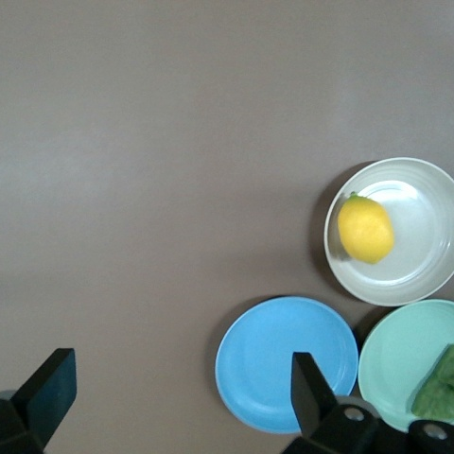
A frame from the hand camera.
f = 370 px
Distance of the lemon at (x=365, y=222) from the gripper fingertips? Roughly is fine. Approximately 35cm.
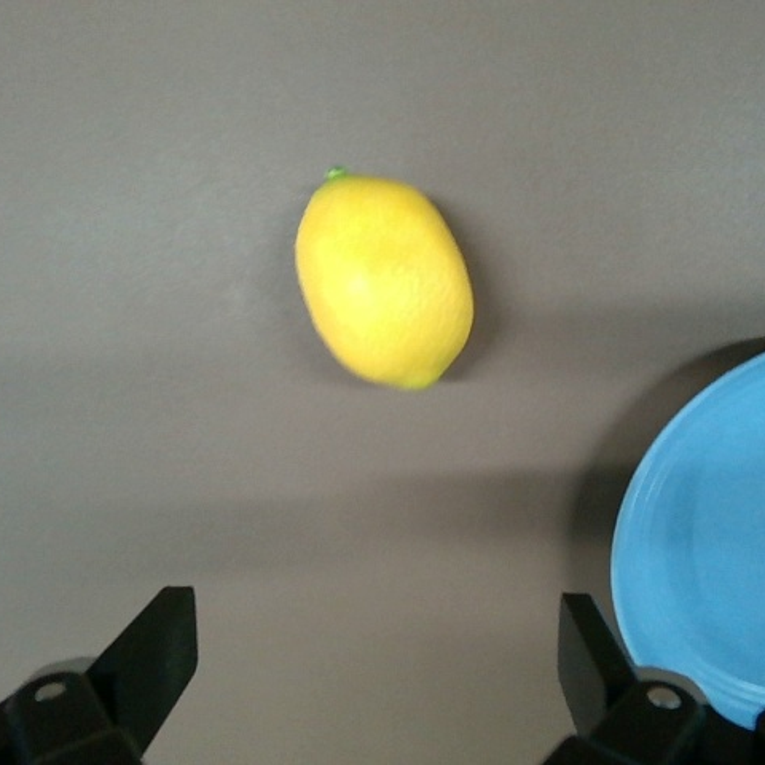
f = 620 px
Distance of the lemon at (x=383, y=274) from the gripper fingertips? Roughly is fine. Approximately 12cm.
